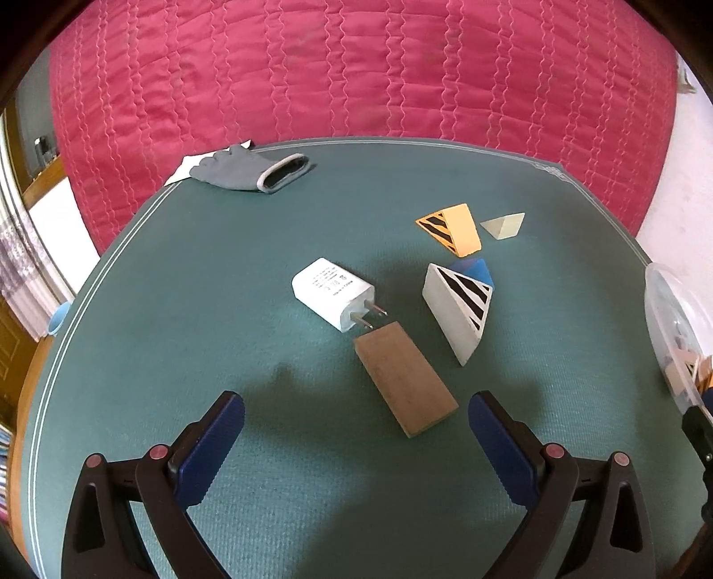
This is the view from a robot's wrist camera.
From the camera's viewpoint, is the spot at pixel (349, 524) closer in than the green bench near (178, 312)?
1) No 2) Yes
2
Work out how far the spot at pixel (514, 449) is from the camera's viewpoint.
1) 4.5 centimeters 2) 10.0 centimeters 3) 6.7 centimeters
3
Could you tell me how far apart the green bench near (178, 312) and the white charger near (332, 294) really are?
1) 12.3 centimeters 2) 6.0 centimeters
1
How far back from the lens is the white charger near (332, 294)?
1) 4.9 centimeters 2) 8.7 centimeters 3) 15.4 centimeters 4) 2.8 centimeters
3
Work out how far the brown block near (407, 379) is from the camera's viewpoint.
1) 13.1 centimeters 2) 6.7 centimeters
1
